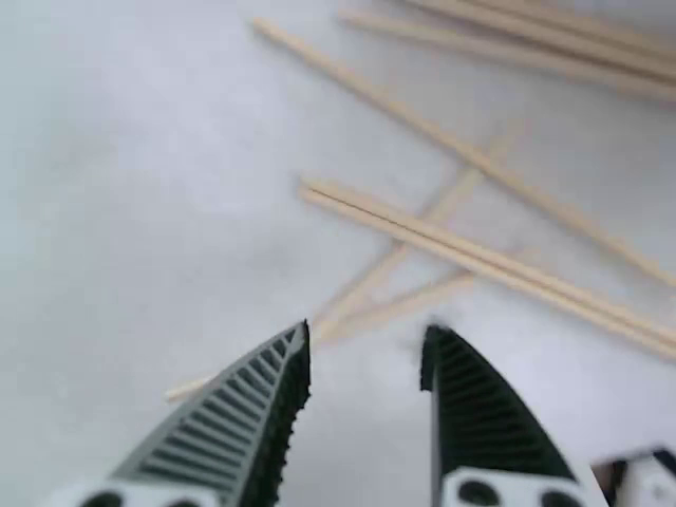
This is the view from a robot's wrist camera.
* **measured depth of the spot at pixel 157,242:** 22.8 cm
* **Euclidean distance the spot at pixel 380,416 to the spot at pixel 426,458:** 2.9 cm
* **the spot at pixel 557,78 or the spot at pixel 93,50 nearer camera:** The spot at pixel 557,78
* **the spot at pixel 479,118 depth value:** 18.8 cm
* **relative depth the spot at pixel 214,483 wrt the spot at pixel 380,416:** -14.5 cm
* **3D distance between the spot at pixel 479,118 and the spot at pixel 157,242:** 15.4 cm
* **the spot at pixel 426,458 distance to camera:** 22.3 cm
